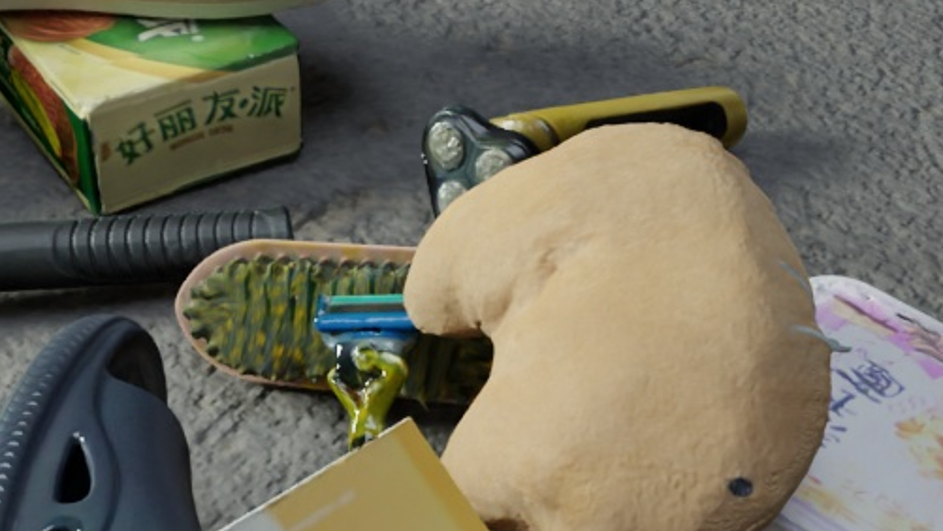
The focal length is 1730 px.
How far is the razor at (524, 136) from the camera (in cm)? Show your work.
Edges: (423, 171), (742, 99)
Actual size parallel to the image plane ≈ 15.2 cm
Size in the image = √((742 − 423)² + (171 − 99)²) = 327 px
Distance = focal length × actual size ÷ size in the image = 1730 × 15.2 ÷ 327 = 80.4 cm
